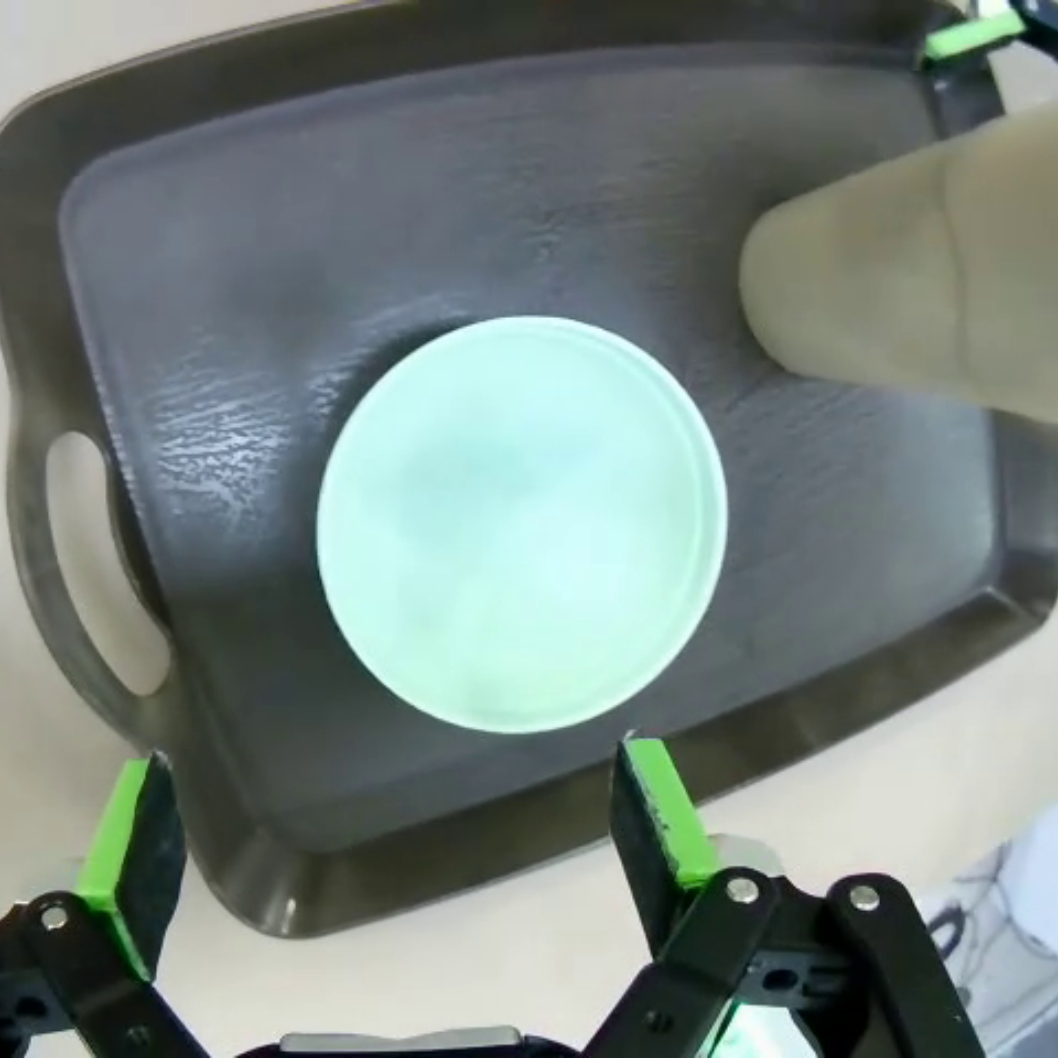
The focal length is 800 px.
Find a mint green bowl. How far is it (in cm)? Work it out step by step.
Pixel: (523, 519)
Endpoints: (521, 318), (521, 735)
Span in the image = 735 - 318 = 417 px
Physical span: about 11.3 cm
Depth = focal length * physical span / span in the image = 800 * 11.3 / 417 = 21.7 cm
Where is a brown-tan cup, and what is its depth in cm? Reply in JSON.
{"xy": [951, 278], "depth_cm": 15.5}
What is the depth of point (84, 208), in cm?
21.7
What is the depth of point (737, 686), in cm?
29.6
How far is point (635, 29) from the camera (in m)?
0.23
